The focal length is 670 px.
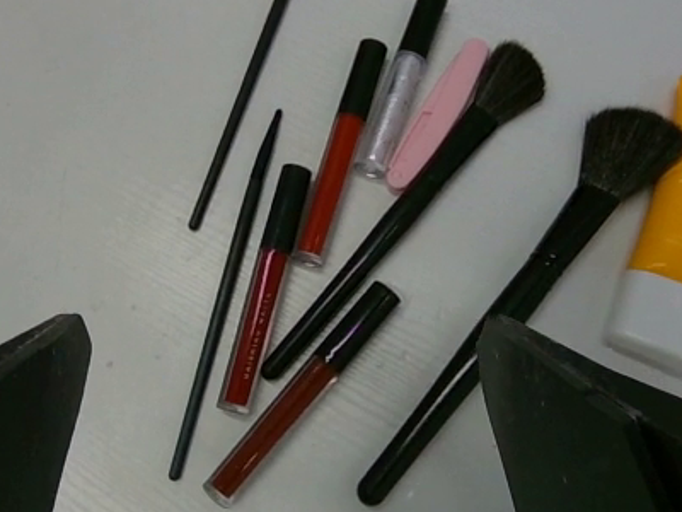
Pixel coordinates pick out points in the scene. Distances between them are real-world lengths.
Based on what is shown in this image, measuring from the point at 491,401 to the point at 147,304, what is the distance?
0.174 metres

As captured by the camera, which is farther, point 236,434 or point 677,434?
point 236,434

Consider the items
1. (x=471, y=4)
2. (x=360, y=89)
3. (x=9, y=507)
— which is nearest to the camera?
(x=9, y=507)

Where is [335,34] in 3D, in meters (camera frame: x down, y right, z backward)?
(-0.101, -0.003, -0.306)

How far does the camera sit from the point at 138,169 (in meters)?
0.292

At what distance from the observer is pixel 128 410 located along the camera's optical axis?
0.264 metres

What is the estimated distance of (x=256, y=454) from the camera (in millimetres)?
250

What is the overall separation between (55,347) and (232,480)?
140 mm

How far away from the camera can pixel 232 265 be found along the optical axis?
0.276 metres

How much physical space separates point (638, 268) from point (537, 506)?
16.9cm

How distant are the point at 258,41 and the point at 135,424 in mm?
176

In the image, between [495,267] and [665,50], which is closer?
[495,267]

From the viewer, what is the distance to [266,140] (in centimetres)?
29.1

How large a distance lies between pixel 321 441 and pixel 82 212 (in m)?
0.142

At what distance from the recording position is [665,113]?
0.291 meters

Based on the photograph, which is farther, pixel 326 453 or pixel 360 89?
pixel 360 89

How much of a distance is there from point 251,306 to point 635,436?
0.634 feet

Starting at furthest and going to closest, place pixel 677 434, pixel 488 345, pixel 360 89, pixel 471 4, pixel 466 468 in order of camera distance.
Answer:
pixel 471 4, pixel 360 89, pixel 466 468, pixel 488 345, pixel 677 434

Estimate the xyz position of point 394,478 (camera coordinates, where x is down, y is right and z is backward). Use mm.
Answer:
(81, 19, -249)

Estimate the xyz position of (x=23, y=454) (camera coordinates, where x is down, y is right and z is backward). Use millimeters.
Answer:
(34, -54, -110)

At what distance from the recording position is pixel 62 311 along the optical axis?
0.276m

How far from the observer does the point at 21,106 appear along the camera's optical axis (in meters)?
0.302

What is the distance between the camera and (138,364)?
10.60 inches
